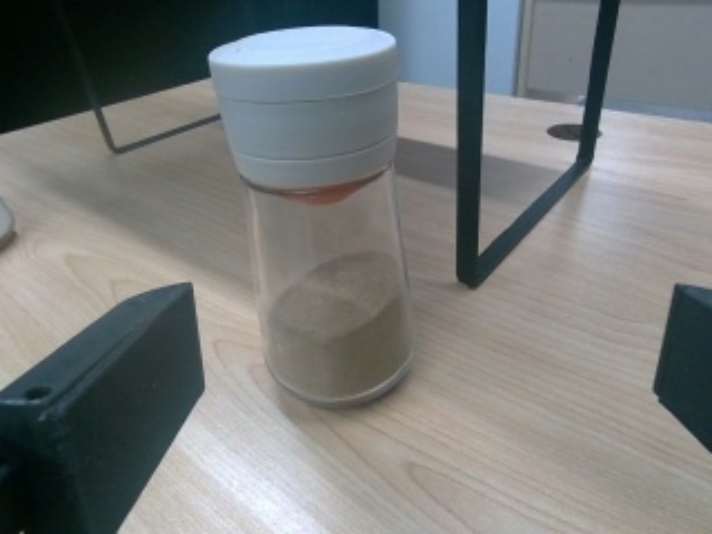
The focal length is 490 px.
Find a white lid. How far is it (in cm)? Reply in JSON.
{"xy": [303, 81], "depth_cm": 12.4}
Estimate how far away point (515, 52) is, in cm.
149.0
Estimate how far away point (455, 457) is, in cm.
17.2
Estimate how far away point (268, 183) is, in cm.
14.2
